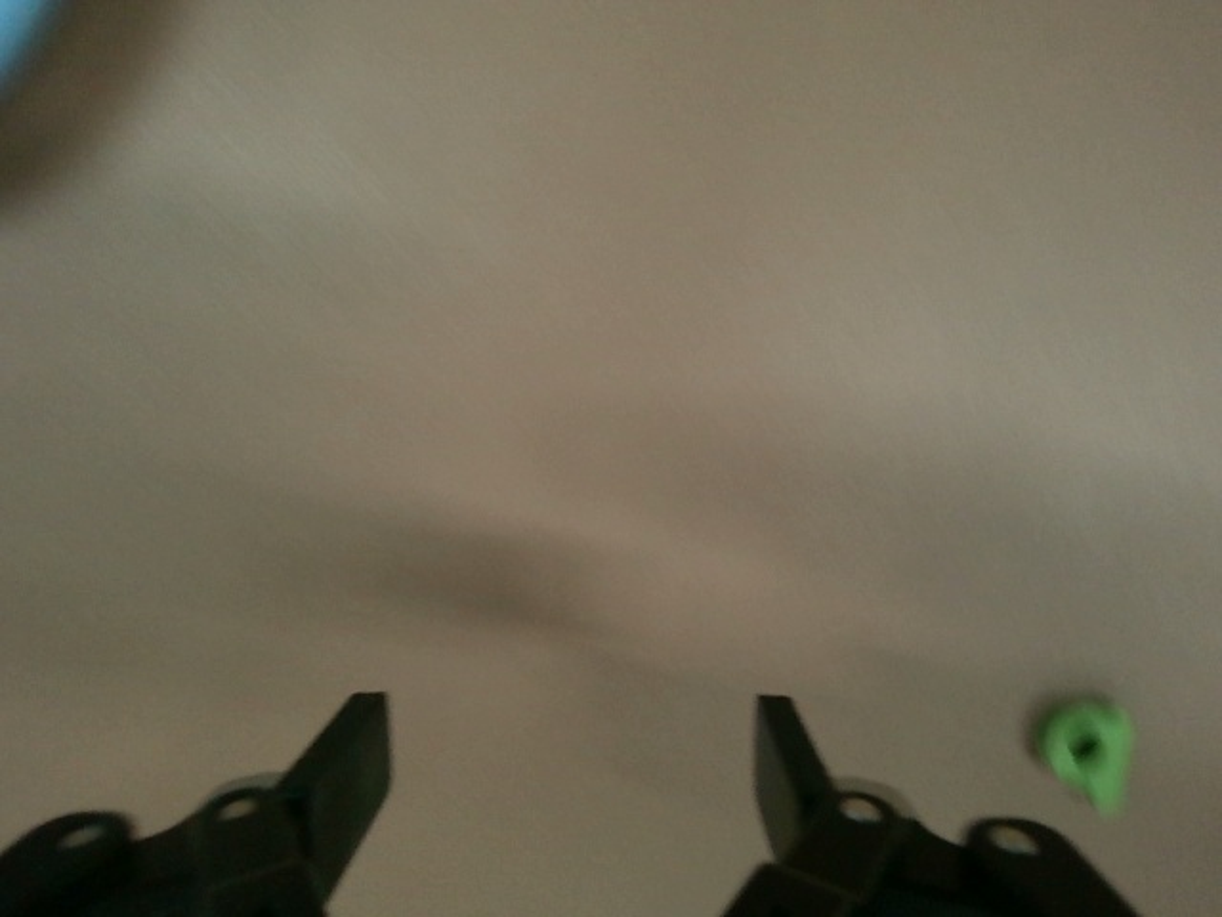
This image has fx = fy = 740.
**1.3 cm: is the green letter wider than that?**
yep

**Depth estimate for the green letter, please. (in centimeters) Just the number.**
23.0

